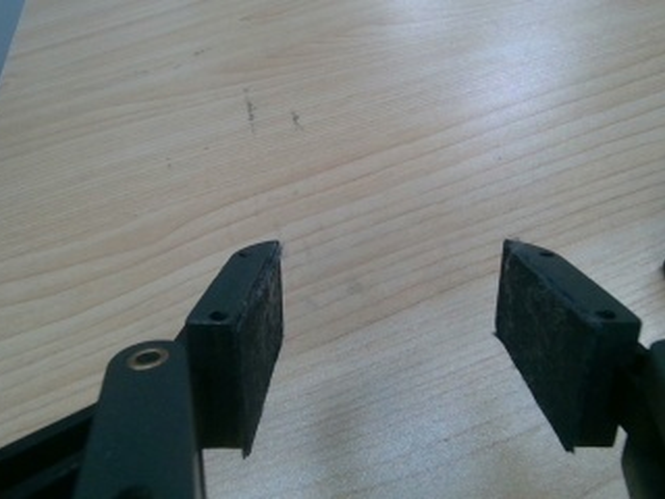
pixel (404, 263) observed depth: 16 cm
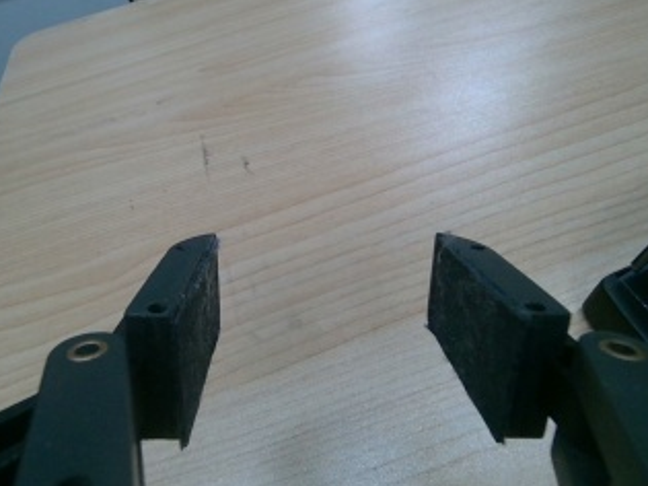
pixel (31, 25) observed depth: 113 cm
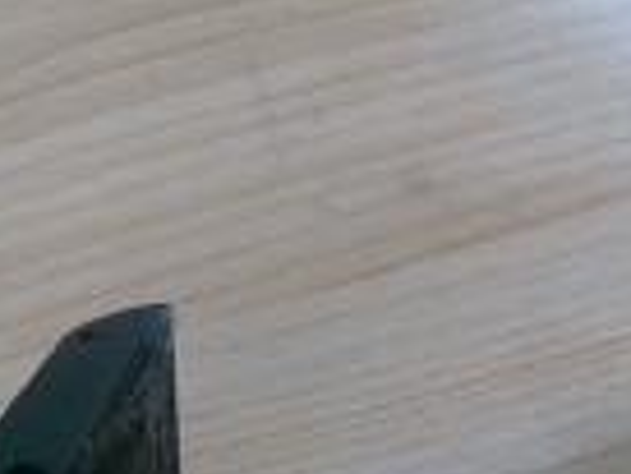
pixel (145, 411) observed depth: 9 cm
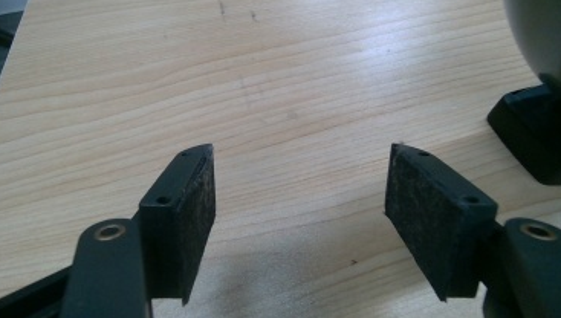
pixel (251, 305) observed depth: 12 cm
